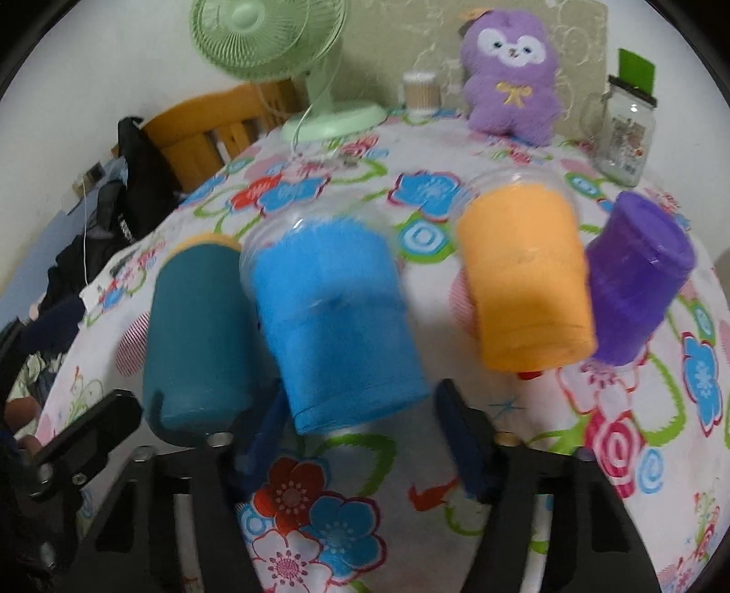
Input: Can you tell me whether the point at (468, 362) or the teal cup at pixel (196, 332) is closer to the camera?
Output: the teal cup at pixel (196, 332)
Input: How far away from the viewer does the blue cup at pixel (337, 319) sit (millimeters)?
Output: 92 mm
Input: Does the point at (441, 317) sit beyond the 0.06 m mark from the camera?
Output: yes
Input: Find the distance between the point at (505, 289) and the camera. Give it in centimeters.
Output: 10 cm
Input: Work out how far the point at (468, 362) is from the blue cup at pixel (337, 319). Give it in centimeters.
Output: 8 cm
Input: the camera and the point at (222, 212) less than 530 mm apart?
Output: yes
